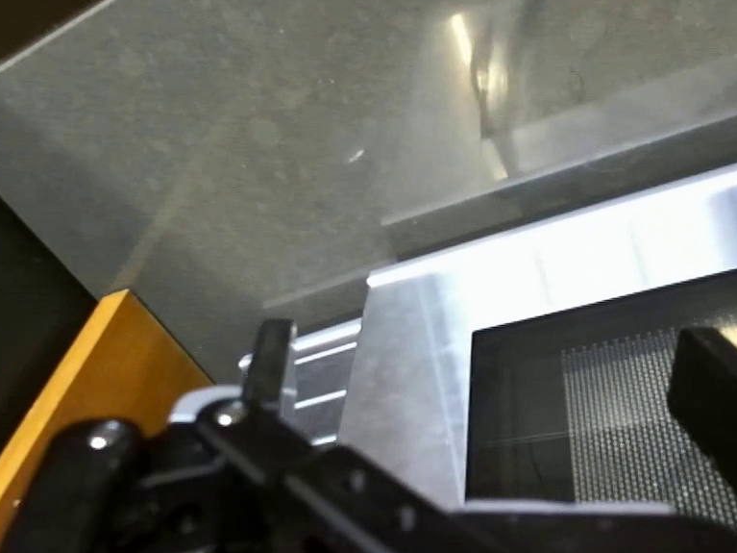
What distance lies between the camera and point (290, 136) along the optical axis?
29.9 cm

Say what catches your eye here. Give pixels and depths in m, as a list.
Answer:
- door (625, 393): 0.215 m
- counter (346, 75): 0.277 m
- panel (115, 372): 0.356 m

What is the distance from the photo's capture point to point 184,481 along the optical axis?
10.9 centimetres

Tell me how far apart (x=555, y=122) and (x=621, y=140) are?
0.086ft

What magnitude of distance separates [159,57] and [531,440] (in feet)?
0.676

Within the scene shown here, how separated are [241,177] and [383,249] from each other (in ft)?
0.239

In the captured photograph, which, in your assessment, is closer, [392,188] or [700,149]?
[700,149]

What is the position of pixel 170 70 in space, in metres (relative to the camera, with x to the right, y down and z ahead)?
(-0.081, -0.085, 0.289)

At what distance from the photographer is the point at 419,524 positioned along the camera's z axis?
84 millimetres

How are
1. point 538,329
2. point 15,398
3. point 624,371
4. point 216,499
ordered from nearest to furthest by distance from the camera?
point 216,499, point 624,371, point 538,329, point 15,398

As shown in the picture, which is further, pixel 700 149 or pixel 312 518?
pixel 700 149

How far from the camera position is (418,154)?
0.294m

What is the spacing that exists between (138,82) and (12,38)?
0.483 feet

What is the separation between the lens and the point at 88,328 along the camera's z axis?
36.8 centimetres

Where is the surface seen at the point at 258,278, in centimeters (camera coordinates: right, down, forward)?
(-5.5, 0.1, 35.3)

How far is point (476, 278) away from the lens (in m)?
0.278

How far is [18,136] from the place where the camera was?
12.79 inches

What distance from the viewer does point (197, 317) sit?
1.242 ft
